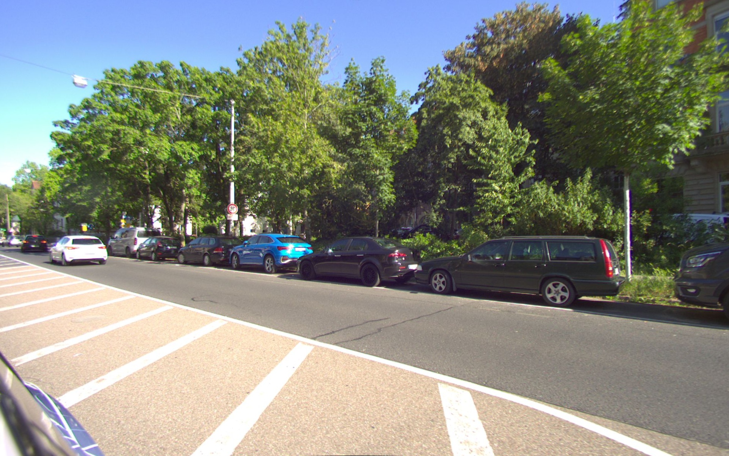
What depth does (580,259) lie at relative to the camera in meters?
8.71

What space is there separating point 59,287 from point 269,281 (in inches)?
253

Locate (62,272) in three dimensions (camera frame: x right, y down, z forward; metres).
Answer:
(-13.38, 2.02, 17.11)

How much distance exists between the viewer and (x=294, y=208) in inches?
689

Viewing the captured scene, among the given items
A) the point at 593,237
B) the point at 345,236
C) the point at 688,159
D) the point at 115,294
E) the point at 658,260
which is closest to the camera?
the point at 688,159

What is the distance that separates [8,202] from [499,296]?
100 metres

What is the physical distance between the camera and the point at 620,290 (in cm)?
715

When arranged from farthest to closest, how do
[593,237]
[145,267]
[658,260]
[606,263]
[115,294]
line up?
[145,267], [593,237], [658,260], [115,294], [606,263]

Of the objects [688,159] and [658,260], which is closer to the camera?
[688,159]

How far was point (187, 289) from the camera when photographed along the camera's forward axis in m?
11.6

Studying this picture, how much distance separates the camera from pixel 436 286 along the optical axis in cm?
944

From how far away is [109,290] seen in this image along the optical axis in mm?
11360

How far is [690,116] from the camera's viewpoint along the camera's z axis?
9.04 metres

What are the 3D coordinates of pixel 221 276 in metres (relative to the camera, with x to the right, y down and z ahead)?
(-5.86, 2.05, 16.13)

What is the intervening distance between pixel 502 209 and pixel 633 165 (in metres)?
7.37

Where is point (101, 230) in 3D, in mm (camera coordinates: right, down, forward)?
(-40060, 612, 59087)

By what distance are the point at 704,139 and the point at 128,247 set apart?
2869 cm

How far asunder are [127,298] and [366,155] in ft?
27.5

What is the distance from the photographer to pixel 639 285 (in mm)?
8919

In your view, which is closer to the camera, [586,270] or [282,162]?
[586,270]

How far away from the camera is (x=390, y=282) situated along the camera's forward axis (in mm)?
10464

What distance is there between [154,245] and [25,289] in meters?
11.4

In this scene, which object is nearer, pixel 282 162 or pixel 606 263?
pixel 606 263
